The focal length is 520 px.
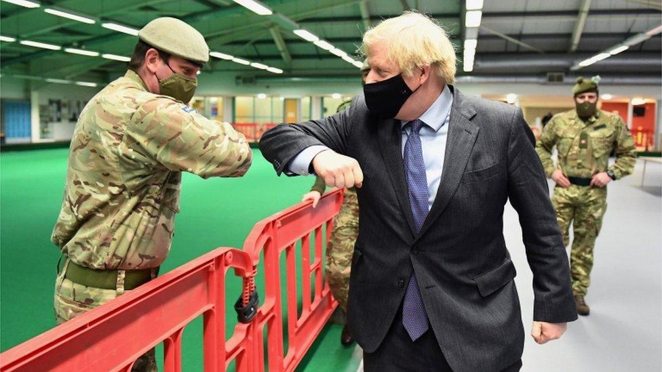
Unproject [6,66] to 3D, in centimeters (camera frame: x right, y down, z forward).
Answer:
(-1407, -517, 2253)

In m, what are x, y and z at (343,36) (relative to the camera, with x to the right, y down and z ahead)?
(0.54, -6.41, 22.31)

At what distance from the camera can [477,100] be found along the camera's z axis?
5.26 feet

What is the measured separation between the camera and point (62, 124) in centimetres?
2769

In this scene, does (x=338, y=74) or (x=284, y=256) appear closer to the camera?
(x=284, y=256)

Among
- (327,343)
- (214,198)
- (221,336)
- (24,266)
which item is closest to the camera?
(221,336)

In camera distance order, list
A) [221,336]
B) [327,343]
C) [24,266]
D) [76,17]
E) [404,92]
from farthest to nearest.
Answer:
[76,17]
[24,266]
[327,343]
[221,336]
[404,92]

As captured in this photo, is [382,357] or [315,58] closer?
[382,357]

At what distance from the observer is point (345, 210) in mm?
3605

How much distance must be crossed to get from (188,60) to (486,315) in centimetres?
140

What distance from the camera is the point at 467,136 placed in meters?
1.50

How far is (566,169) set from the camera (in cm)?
443

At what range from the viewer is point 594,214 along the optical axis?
14.1ft

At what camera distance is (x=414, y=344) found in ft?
5.22

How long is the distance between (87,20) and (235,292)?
10.6 metres

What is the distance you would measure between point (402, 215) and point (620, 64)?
74.3 feet

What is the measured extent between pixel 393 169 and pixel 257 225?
110 cm

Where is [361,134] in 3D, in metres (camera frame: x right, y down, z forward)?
(0.10, -0.16, 1.64)

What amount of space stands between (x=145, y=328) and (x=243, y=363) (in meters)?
0.89

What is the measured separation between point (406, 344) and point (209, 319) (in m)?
0.77

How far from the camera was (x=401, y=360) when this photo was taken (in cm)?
162

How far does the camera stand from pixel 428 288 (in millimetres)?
1524

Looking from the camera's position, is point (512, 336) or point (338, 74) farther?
point (338, 74)
